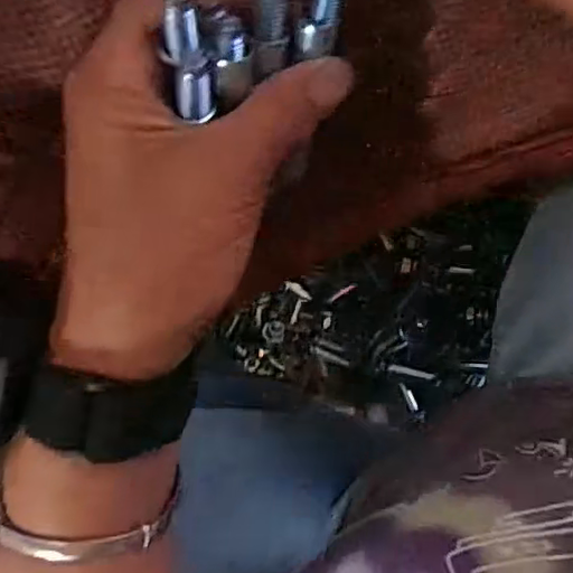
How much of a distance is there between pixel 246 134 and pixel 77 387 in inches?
3.51

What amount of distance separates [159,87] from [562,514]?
0.19 meters

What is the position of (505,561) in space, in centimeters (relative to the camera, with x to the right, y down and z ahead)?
(6.9, 8.5, 20.7)

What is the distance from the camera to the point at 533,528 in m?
0.22

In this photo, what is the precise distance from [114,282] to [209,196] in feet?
0.12

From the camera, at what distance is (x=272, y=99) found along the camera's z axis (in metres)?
0.20

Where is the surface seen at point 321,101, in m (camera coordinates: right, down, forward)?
(0.012, -0.060, 0.210)

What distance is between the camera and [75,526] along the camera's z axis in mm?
228

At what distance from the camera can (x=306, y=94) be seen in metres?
0.21

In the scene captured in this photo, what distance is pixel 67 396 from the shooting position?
21.3 centimetres

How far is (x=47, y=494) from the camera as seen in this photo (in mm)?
225

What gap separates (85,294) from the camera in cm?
20.5

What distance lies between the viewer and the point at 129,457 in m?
0.22

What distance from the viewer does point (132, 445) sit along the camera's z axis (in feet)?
0.73

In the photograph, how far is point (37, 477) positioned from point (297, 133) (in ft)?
0.43

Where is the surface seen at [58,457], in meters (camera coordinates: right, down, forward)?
(-0.066, 0.050, 0.221)
